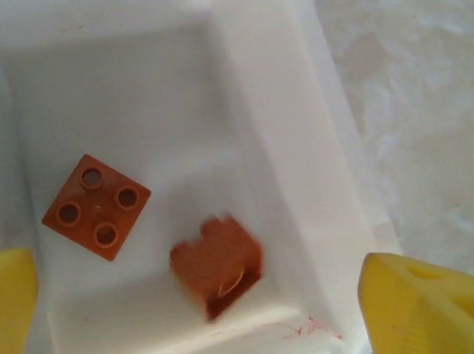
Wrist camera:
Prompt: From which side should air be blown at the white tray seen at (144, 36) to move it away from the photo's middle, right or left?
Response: right

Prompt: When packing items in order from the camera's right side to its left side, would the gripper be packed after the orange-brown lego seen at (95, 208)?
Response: no

